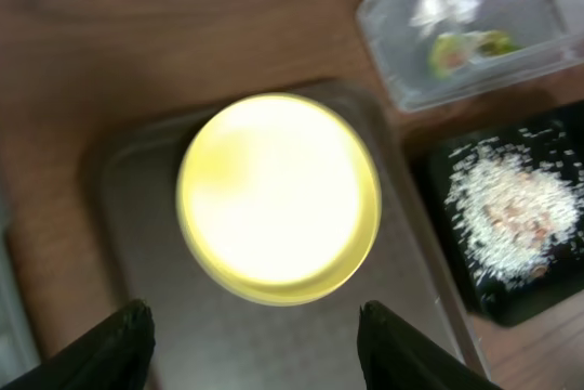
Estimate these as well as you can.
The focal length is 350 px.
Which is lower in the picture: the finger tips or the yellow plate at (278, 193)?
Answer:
The finger tips.
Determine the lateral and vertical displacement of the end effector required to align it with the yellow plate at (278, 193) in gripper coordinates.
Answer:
Right: 2.5cm; down: 7.3cm.
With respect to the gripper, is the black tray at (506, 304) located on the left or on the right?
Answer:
Right.
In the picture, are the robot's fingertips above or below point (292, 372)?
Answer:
Above.
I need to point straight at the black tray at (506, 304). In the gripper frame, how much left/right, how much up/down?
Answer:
Right: 26.2cm; down: 18.6cm.
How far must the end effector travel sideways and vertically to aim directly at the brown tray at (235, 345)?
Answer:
Left: 1.4cm; down: 17.3cm.
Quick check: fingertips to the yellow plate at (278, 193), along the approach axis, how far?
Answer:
23.0cm.
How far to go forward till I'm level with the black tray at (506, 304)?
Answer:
20.1cm.
